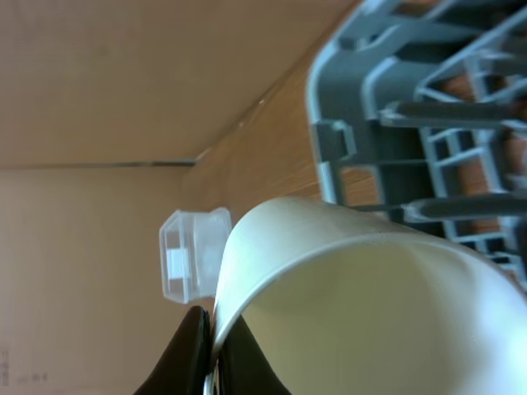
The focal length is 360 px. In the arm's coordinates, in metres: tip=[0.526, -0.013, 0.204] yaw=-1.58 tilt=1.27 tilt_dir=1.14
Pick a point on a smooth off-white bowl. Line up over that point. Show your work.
Smooth off-white bowl: at (383, 312)
Where the gripper would land: (422, 299)
Gap right in the image: about -0.014 m
Gap up in the image: about -0.008 m
Image right, in the arm's axes = (cos(yaw), sin(yaw)) = (cos(-1.58), sin(-1.58)) = (-0.009, -1.000)
Image up, in the arm's axes = (-sin(yaw), cos(yaw)) = (1.000, -0.009)
Move = gap right * image right + gap up * image up = -0.014 * (-0.009, -1.000) + (-0.008) * (1.000, -0.009) = (-0.008, 0.014) m
Goal = tip + move = (0.526, -0.013) + (-0.008, 0.014) = (0.518, 0.001) m
Length of the move = sqrt((-0.008)^2 + 0.014^2) = 0.016 m
Lined up before moving (within 0.02 m)? 0.016 < 0.02, so yes
